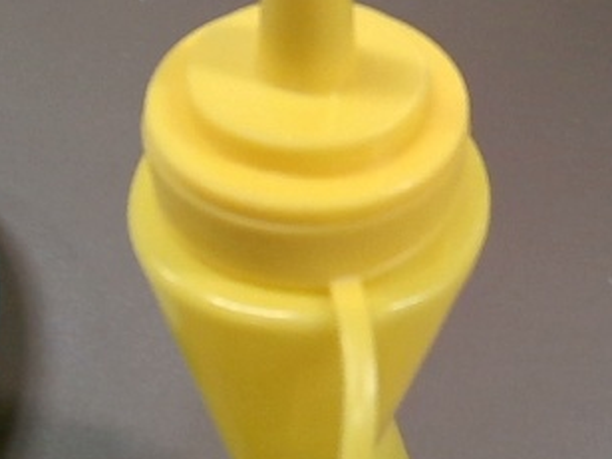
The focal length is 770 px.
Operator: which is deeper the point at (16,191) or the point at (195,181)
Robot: point at (16,191)
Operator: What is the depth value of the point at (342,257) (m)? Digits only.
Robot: 0.092
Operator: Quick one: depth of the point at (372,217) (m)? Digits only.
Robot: 0.090
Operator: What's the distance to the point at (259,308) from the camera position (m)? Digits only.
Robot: 0.094
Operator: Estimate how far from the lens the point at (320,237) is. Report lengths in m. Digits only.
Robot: 0.090
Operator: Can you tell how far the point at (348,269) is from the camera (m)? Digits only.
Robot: 0.093
